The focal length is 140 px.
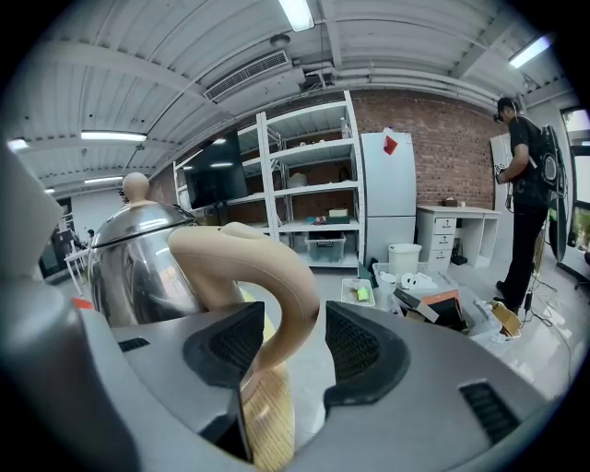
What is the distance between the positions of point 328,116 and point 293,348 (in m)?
1.936

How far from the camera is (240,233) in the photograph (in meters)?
0.079

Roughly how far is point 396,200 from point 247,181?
2229mm

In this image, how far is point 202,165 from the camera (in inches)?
58.80

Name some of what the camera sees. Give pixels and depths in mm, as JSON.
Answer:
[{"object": "handle", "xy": [276, 276], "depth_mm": 76}]

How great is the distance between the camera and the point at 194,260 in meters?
0.069

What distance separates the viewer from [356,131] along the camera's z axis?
1.091 metres

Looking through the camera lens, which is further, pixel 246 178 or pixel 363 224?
pixel 246 178

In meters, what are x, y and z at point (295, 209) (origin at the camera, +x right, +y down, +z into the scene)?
(0.033, -0.372, 2.134)

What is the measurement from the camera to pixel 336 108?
1127mm

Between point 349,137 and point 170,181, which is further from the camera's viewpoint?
point 170,181

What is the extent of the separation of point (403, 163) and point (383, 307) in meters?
1.317

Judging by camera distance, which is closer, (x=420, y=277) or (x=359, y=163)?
(x=420, y=277)

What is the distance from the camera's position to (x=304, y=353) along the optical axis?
727 millimetres

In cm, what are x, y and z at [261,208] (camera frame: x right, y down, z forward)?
(-54.3, -42.7, 232.7)

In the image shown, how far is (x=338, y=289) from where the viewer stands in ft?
4.324

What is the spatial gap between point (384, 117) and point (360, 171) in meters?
1.269

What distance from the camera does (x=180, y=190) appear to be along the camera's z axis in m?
2.091
